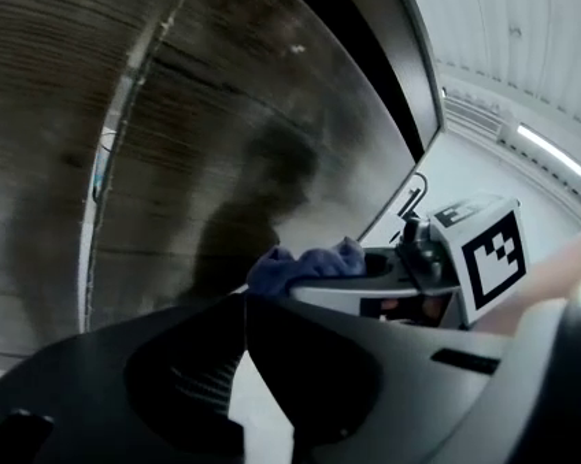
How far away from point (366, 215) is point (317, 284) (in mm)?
192

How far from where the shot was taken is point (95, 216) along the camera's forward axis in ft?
0.299

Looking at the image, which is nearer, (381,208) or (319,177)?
(319,177)

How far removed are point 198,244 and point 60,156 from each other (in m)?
0.117

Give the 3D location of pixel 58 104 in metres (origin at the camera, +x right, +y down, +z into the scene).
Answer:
(-0.099, -0.053, 0.043)

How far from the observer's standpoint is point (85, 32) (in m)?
0.032

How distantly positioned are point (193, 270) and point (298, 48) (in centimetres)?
19.5

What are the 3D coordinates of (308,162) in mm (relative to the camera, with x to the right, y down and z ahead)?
(17, -57, 168)

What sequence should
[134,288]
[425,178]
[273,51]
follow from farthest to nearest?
[425,178] > [134,288] > [273,51]

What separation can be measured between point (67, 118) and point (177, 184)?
0.072 metres

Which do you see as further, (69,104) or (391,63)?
(391,63)

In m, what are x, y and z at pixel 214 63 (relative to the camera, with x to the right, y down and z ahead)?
(-0.034, -0.083, 0.077)

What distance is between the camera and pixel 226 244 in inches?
7.16

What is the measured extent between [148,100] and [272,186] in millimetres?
109

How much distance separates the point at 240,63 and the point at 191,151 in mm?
57

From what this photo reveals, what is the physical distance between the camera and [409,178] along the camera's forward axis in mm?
330

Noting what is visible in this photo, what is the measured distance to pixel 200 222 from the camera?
0.146 metres

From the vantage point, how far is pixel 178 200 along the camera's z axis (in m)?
0.121

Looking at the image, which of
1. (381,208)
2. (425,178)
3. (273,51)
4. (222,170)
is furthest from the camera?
(425,178)

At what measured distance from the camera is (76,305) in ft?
0.415

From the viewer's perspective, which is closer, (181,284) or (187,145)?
(187,145)

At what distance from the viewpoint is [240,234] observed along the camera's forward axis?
0.183 m

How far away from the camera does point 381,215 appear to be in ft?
1.185
